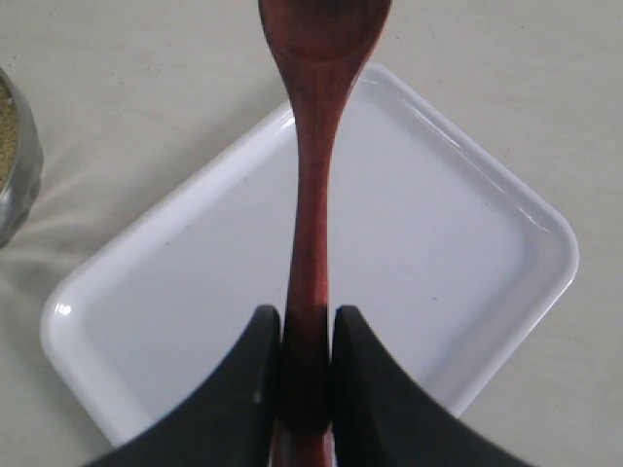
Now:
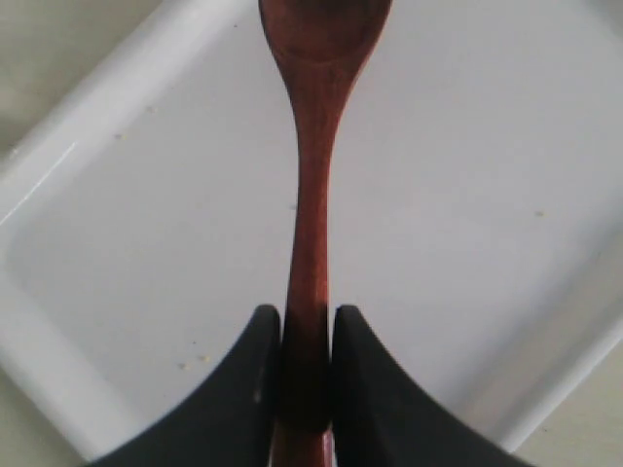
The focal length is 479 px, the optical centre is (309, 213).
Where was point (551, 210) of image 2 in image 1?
[442, 296]
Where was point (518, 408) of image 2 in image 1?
hidden
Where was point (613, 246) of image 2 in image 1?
[482, 320]
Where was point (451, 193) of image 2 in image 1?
[379, 283]
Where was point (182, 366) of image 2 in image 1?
hidden
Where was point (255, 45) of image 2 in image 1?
[257, 189]
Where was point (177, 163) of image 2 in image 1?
[203, 261]
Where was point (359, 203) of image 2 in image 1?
hidden
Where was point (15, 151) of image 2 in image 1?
[100, 250]
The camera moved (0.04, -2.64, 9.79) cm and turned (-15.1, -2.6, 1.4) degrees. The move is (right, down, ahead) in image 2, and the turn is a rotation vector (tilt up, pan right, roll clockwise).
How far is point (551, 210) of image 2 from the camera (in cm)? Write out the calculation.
Match in image 1: (442, 296)
Lens distortion: small
Corrected for the turn = (442, 296) rotated by (15.1, 2.6, -1.4) degrees = (465, 166)
Parallax in x = 465 - 551 = -86 px
Pixels from centre = 465 - 309 = 156 px
Depth = (focal length * move right - pixels from centre * move ahead) / parallax = (479 * 0.04 - 156 * 9.79) / (-86) = (19.16 - 1527.24) / (-86) = -1508.08 / (-86) = 17.5 cm
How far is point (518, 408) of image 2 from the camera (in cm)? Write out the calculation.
Match in image 1: hidden, so can't triangulate
Depth: about 16.8 cm
